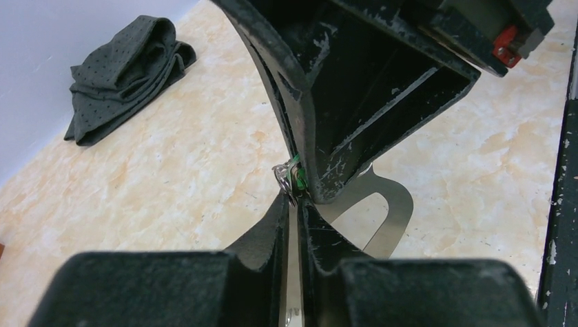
pixel 44,153 distance to camera ... 52.3 centimeters
estimated depth of pixel 29,115 ... 54.2 centimeters
pixel 14,215 z-depth ... 43.9 centimeters
camera range to pixel 377,173 ... 27.4 centimeters
depth reading for pixel 304,45 ... 6.3 centimeters
closer one (pixel 93,202, pixel 472,202) ... Pixel 472,202
d(pixel 304,45, pixel 44,153) ... 63.1 centimeters
